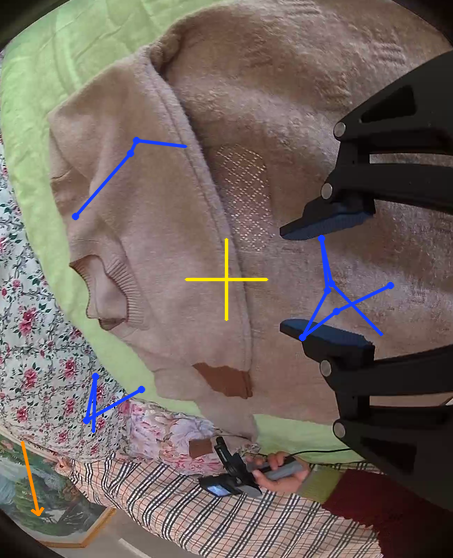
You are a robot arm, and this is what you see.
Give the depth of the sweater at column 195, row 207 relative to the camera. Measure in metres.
0.144 m

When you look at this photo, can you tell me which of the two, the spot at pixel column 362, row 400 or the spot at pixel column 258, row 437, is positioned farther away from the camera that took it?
The spot at pixel column 258, row 437

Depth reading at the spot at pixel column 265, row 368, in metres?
0.230 m

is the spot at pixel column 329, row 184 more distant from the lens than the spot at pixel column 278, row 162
Nope

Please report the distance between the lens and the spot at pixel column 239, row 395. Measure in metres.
0.286 m

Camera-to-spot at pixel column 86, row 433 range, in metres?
0.370 m

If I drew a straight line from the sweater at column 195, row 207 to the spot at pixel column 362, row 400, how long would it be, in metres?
0.146 m

